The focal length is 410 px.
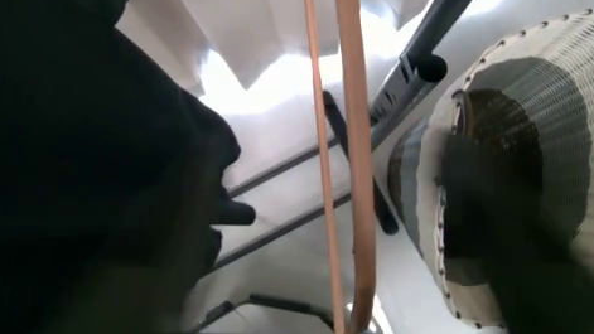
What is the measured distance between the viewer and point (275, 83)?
3.477 ft

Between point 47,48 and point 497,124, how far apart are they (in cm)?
98.9

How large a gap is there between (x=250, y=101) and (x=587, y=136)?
73.9cm

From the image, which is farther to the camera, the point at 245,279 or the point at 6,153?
the point at 245,279

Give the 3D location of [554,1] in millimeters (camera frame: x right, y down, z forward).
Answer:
(711, -456, 1094)

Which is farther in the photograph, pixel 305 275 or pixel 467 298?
pixel 305 275

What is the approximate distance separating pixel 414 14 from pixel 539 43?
1.275 ft

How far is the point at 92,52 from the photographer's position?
0.285m

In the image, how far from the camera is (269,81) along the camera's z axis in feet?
3.457

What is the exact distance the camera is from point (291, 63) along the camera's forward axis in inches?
41.13

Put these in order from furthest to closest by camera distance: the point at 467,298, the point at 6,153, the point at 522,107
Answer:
the point at 522,107 > the point at 467,298 > the point at 6,153

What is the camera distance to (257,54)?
3.074 feet

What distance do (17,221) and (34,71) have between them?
0.294ft

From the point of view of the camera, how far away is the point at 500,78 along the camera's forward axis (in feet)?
2.786

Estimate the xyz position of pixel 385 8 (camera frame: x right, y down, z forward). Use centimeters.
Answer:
(21.2, -38.2, 96.0)

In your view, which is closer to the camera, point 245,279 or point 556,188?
point 556,188

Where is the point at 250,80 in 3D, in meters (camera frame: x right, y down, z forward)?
(-0.118, -0.221, 1.025)

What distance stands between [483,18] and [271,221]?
2.594ft

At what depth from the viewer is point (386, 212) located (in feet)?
3.412

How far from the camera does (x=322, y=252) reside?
1047 mm

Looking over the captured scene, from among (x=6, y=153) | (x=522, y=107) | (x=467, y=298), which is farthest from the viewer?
(x=522, y=107)

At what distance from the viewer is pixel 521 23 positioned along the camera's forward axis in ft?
3.589

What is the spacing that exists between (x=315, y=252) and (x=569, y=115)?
0.635m
